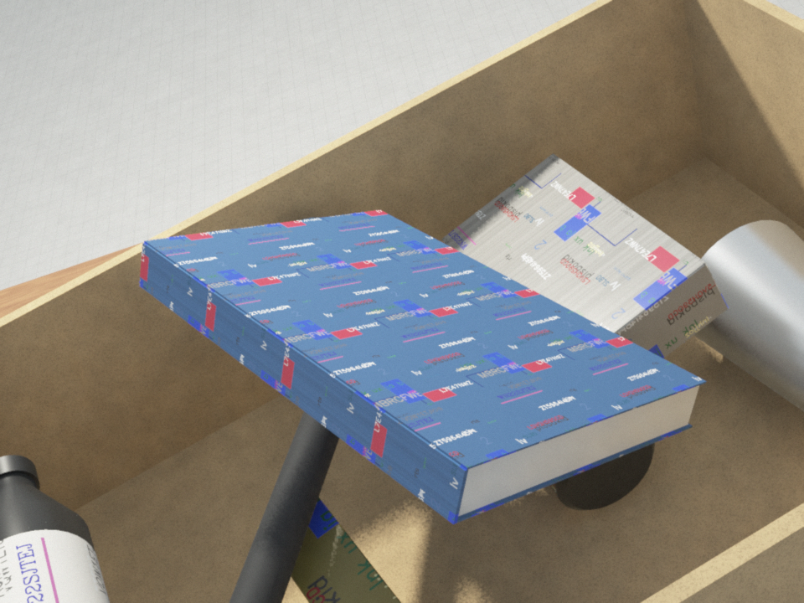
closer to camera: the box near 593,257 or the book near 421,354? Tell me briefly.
The book is nearer the lens.

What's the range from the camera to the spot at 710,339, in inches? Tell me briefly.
Depth: 26.4 in.

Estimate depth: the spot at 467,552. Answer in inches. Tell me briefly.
It's roughly 26.2 in from the lens.

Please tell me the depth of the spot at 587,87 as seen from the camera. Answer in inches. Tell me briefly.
30.3 in or so.

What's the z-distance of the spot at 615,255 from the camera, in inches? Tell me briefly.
The depth is 24.7 in.

